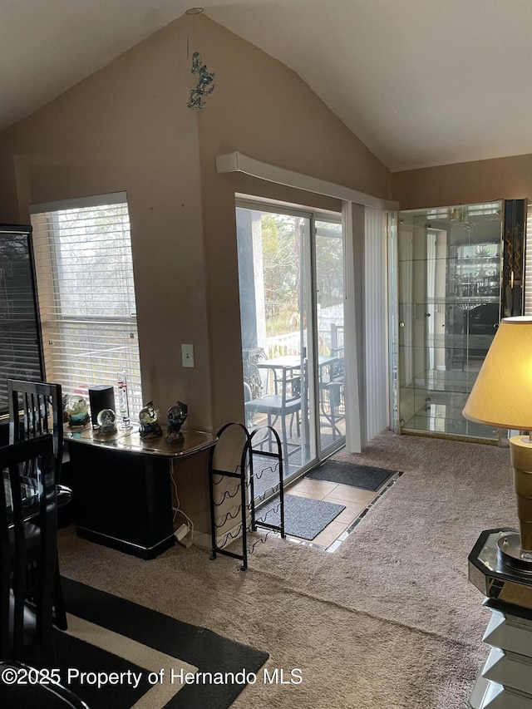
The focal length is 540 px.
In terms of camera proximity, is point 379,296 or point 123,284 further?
point 379,296

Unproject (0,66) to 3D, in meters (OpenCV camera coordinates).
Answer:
(-1.27, -1.38, 2.60)

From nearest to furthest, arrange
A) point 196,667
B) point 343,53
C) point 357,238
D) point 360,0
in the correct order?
point 196,667
point 360,0
point 343,53
point 357,238

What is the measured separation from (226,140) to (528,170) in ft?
8.73

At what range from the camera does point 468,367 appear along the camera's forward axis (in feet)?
15.0

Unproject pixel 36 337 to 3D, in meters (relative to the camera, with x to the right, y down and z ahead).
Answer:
(-1.39, -0.11, 3.29)

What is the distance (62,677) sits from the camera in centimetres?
195

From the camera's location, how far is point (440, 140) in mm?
4066

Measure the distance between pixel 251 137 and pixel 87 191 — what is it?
3.17 ft

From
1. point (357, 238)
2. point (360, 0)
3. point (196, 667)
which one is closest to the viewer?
point (196, 667)

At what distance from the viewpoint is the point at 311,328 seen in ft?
12.9

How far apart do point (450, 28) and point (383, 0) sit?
44 centimetres

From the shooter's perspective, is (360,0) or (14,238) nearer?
(360,0)

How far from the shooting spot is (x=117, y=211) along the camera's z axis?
300 centimetres

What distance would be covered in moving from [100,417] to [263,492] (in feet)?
3.82

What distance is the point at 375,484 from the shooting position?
12.1ft

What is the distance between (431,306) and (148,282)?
2684 mm

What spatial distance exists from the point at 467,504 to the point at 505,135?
8.55 ft

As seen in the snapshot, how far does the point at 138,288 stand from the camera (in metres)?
2.96

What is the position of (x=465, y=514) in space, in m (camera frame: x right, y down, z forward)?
(1.15, 0.93, 3.14)

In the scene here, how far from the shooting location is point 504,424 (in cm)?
149

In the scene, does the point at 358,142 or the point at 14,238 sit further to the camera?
the point at 358,142

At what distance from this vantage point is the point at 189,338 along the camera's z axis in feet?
9.18
